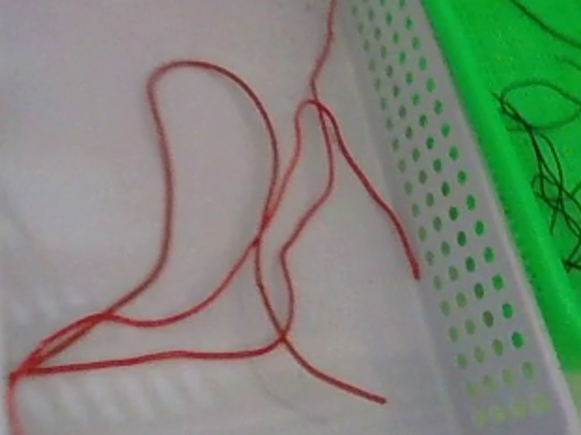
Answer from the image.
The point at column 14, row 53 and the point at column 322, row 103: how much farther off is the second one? About 6.8 centimetres further away.
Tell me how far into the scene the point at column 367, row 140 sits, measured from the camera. Maybe 47.5 centimetres.
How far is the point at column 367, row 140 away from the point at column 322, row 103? They're about 3.7 centimetres apart.
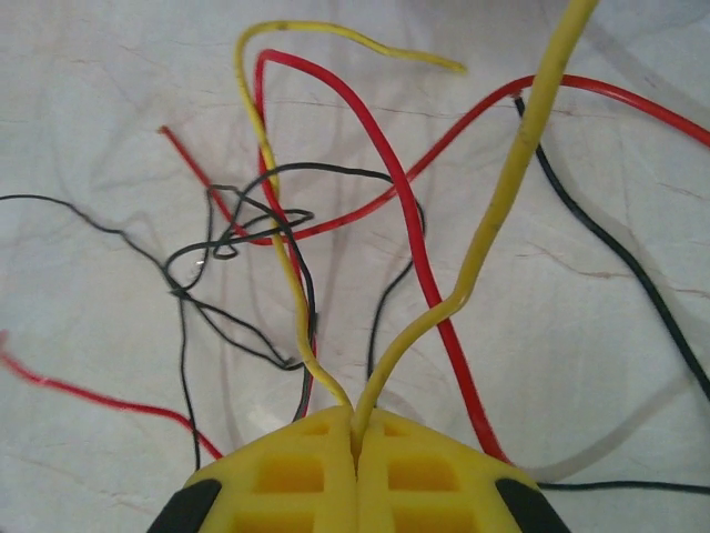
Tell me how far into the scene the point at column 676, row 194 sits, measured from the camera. Maybe 12.3 centimetres.
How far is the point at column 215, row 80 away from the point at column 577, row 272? They're about 18.4 centimetres apart.
